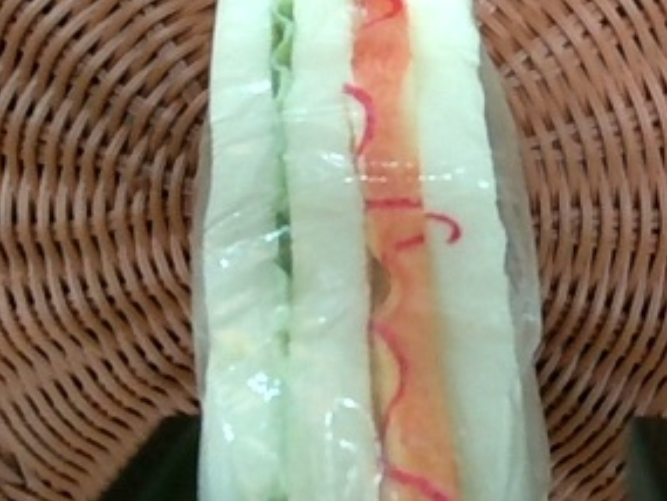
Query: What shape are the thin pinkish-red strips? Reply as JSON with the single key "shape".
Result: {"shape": "curved"}
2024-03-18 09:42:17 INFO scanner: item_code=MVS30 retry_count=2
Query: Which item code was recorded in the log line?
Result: The item code recorded was MVS30.
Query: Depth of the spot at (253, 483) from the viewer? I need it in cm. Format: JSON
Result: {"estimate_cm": 13.5}
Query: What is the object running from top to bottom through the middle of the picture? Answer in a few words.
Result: a sandwich in clear wrapping
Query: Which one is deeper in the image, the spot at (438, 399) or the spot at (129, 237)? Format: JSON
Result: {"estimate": "spot at (129, 237)"}
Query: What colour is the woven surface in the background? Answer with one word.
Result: Brown
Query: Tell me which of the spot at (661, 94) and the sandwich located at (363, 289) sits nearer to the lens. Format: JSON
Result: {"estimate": "sandwich located at (363, 289)"}
